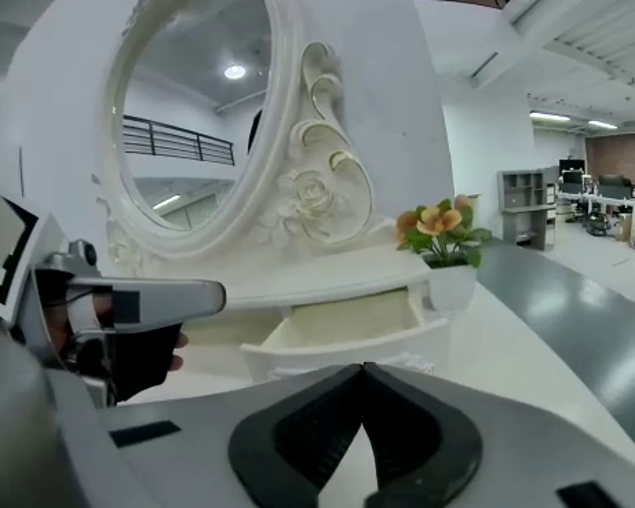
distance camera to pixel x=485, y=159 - 89.4 inches
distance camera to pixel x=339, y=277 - 8.8 inches
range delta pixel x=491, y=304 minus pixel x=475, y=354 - 2.2 inches
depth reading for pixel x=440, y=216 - 8.9 inches
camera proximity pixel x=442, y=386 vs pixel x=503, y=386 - Pixel x=442, y=386
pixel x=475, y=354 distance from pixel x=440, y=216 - 6.6 inches
